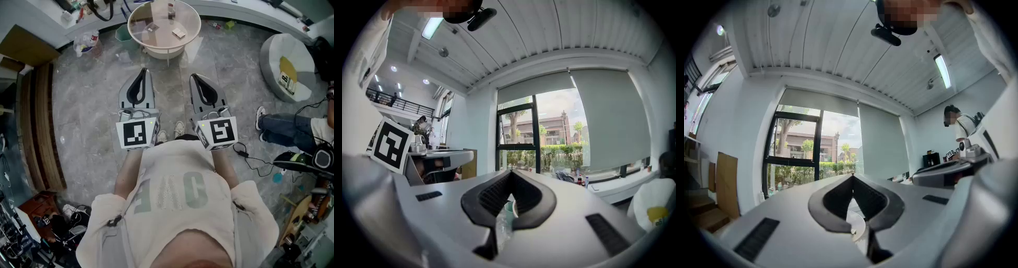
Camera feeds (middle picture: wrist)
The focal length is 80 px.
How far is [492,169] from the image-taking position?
1544 millimetres

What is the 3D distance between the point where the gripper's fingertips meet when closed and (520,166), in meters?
1.620

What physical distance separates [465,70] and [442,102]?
16.156 feet

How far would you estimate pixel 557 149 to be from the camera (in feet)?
3.953

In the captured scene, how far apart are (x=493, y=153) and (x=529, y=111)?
1.173 m

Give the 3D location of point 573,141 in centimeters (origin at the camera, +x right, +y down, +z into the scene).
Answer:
(99.2, 16.0, 108.1)

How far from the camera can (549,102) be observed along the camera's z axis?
134.3 cm

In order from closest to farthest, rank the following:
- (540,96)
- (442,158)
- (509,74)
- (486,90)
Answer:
(442,158), (540,96), (509,74), (486,90)

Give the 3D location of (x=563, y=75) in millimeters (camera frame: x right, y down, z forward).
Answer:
(1054, -1154, 1235)

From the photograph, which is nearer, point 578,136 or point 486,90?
point 578,136

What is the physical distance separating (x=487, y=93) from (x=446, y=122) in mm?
3338

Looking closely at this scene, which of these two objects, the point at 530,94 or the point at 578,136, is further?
the point at 530,94

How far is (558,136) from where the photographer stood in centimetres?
121.5

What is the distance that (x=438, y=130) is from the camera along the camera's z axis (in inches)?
140.80

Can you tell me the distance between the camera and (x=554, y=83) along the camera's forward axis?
4.323ft

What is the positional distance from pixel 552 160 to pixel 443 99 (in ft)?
24.237

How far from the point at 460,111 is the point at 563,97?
2.982m

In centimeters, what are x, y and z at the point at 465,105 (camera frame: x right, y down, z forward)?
(-152.9, -87.7, 230.2)

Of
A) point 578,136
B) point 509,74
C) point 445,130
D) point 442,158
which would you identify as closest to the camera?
point 442,158

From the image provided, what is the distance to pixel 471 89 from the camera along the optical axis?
2.115 metres

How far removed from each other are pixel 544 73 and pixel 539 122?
3.609 ft

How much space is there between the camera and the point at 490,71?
1773mm

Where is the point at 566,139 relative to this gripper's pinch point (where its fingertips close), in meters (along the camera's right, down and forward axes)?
(0.904, 0.075, 1.034)

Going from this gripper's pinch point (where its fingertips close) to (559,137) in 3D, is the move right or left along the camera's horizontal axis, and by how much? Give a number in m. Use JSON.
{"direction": "right", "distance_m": 0.801}

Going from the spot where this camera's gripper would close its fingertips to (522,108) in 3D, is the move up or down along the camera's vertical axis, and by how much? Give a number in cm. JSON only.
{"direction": "up", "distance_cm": 54.5}

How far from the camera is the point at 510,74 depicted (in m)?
1.630

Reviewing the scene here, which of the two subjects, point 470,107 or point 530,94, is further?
point 470,107
